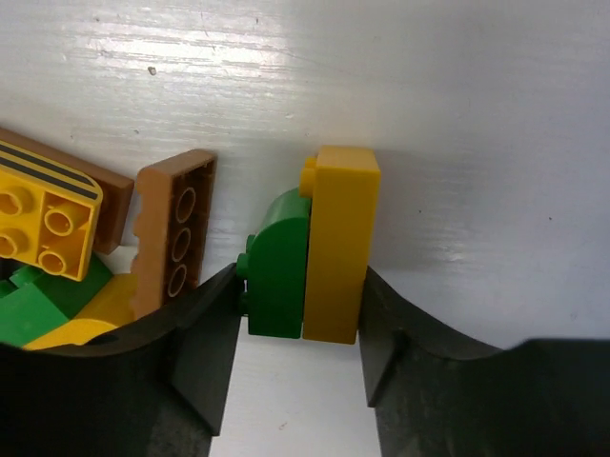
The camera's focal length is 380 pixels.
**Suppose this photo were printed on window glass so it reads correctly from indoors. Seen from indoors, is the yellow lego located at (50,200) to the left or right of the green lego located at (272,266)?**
left

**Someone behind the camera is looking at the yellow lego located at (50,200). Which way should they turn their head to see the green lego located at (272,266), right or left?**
right

